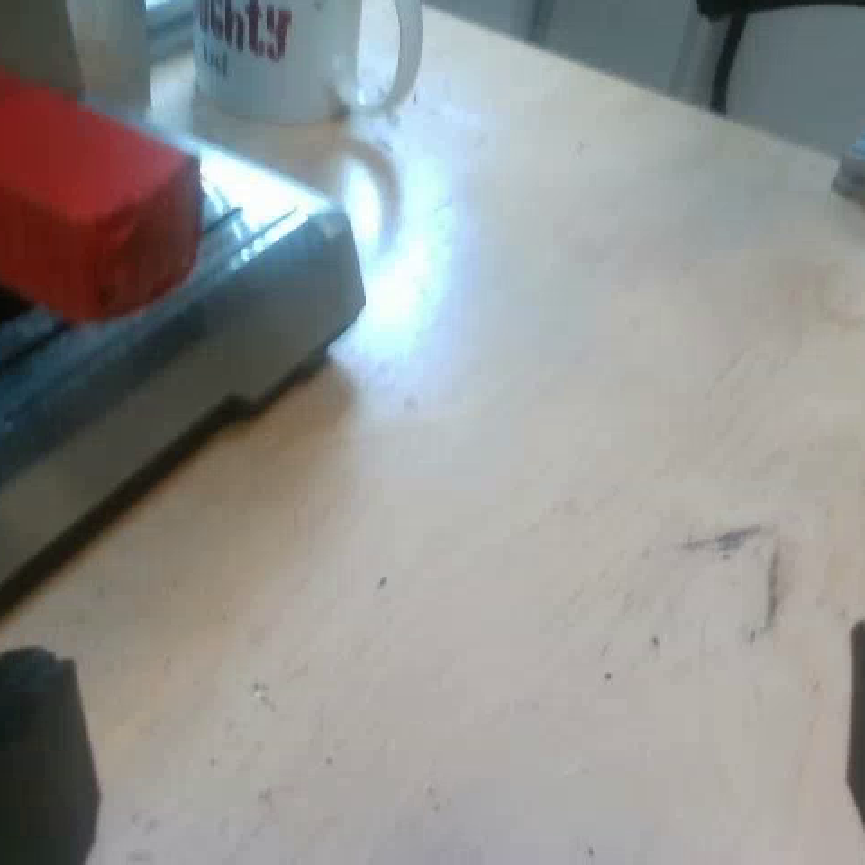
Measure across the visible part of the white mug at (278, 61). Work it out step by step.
True size ~ 10.9 cm
Opposite edges: (195, 61), (418, 61)
Apparent size = 418 - 195 = 223 px
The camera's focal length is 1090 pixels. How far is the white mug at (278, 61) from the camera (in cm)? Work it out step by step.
Distance = focal length * true size / apparent size = 1090 * 10.9 / 223 = 53.3 cm
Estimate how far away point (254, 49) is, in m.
0.512
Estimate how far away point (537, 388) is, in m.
0.412
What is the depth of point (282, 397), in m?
0.387
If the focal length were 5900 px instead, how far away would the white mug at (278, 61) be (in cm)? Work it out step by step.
Distance = focal length * true size / apparent size = 5900 * 10.9 / 223 = 288.4 cm
